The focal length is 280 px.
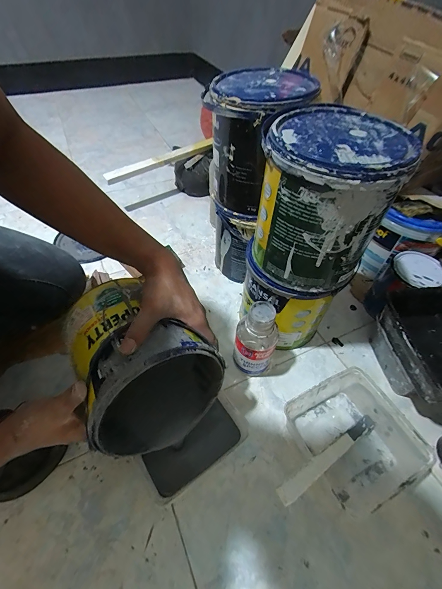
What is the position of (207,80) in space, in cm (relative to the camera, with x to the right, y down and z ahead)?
(-8.3, -127.4, 166.1)

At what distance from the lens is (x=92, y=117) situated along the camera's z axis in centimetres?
150.6

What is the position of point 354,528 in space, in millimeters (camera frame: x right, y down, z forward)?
(199, 347, 414)

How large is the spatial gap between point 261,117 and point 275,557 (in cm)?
62.8

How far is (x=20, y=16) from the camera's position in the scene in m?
1.420

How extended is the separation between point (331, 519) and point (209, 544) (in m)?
0.185

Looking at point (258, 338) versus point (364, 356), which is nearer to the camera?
point (258, 338)

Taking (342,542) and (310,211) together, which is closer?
(310,211)

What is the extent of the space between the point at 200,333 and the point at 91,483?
12.00 inches

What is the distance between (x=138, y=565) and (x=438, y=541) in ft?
1.408

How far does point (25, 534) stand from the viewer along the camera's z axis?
399mm

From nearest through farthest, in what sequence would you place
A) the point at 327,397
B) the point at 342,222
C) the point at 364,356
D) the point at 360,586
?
the point at 342,222 < the point at 360,586 < the point at 327,397 < the point at 364,356

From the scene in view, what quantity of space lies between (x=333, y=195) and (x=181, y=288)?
21.8cm

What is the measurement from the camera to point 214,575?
378mm

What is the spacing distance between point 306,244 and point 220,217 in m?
0.271

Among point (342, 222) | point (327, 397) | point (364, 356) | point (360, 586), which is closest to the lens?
point (342, 222)

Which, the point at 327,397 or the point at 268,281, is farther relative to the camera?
the point at 327,397

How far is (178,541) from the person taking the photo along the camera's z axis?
39.8cm

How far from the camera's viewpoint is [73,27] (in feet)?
4.979

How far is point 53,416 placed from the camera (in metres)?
0.335

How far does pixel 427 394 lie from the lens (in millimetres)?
441

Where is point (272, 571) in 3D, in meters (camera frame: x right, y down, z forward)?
(0.071, 0.377, 0.380)

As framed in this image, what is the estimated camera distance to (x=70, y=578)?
37.3 centimetres
